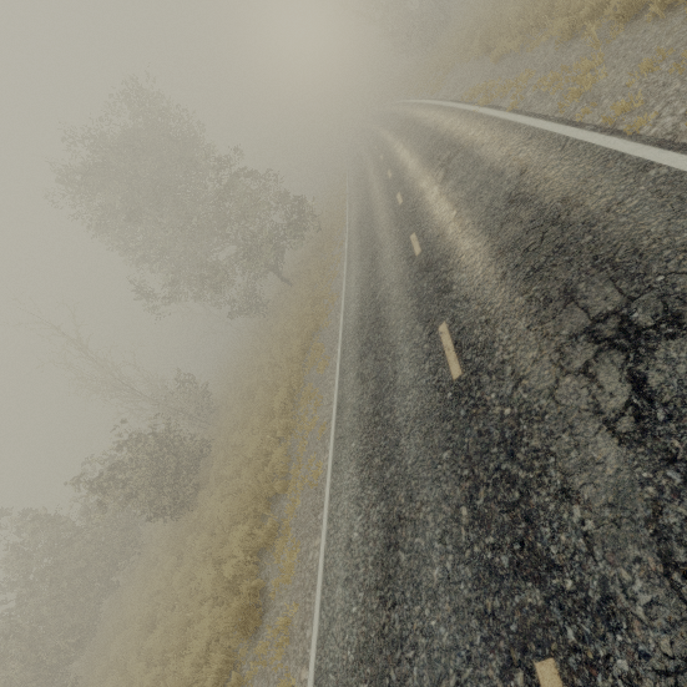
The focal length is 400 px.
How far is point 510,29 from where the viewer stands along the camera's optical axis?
1406 centimetres

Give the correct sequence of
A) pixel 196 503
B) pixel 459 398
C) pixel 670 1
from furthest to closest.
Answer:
pixel 196 503
pixel 670 1
pixel 459 398

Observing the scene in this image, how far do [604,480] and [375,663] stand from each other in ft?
10.6

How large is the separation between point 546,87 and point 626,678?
36.2ft

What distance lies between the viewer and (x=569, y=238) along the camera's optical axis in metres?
5.47

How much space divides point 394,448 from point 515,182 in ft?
18.4

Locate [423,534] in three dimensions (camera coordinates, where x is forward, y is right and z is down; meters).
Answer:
(4.77, 0.98, 2.32)

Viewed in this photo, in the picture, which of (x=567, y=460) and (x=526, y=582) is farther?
(x=567, y=460)

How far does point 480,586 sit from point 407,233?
972 cm

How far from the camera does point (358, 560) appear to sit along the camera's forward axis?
222 inches

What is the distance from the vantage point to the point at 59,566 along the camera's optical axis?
62.9ft

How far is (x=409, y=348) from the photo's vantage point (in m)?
7.70

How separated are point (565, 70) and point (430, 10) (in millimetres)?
34047

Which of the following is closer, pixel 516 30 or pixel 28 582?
pixel 516 30

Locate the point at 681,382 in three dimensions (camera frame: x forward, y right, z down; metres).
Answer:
(3.24, 2.82, 0.32)

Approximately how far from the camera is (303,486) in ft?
30.1

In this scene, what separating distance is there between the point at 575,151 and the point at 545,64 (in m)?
5.67

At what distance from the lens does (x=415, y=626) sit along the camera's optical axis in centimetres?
415

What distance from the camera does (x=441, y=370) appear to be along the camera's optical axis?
6305 millimetres

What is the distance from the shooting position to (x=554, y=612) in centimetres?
308

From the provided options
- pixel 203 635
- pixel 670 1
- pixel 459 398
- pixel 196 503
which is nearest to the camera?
pixel 459 398

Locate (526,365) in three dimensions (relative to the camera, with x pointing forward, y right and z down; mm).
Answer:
(4797, 2241, 277)

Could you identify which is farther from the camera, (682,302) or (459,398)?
(459,398)
